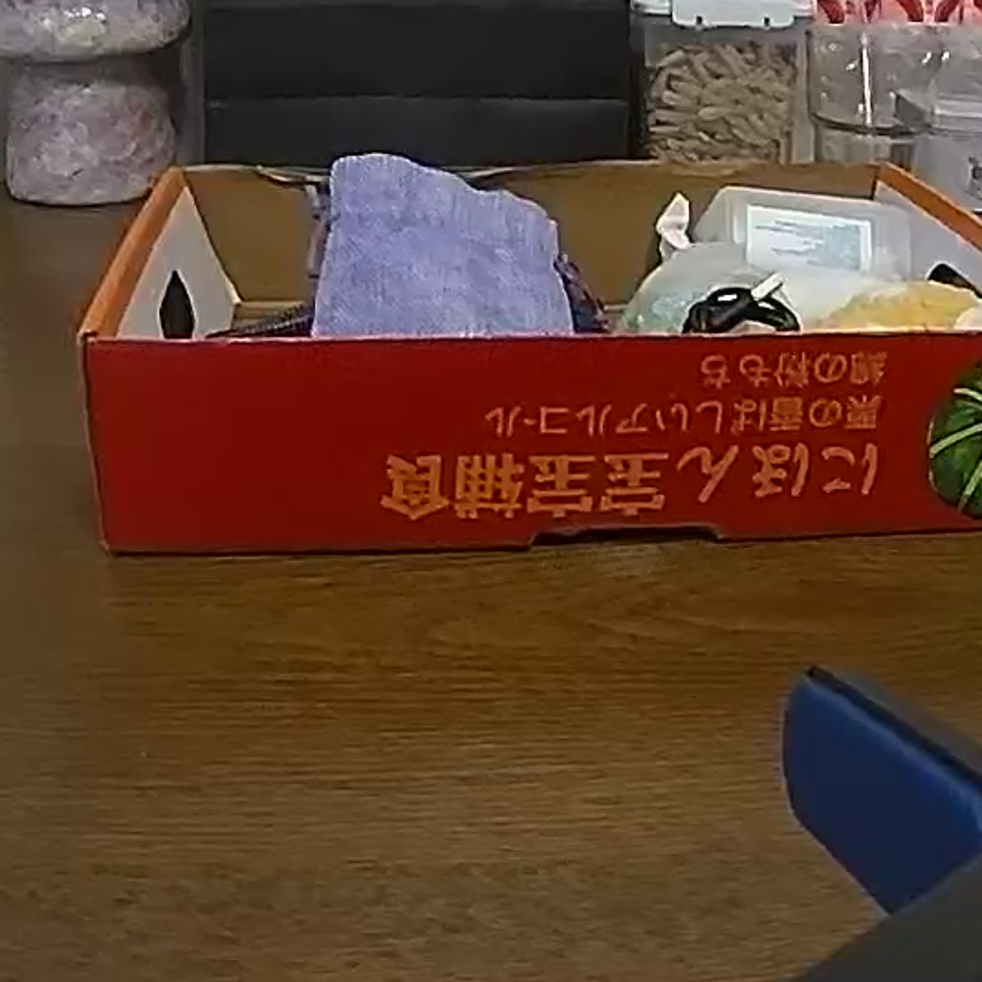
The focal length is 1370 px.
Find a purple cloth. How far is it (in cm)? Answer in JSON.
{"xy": [438, 251], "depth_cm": 48.0}
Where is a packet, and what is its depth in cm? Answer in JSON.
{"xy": [805, 233], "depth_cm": 54.8}
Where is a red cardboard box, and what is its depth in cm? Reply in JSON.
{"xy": [603, 444], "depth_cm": 40.2}
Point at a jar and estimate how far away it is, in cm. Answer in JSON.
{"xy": [722, 77], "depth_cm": 80.8}
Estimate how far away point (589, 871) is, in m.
0.28
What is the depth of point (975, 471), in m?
0.41
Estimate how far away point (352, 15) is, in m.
0.80
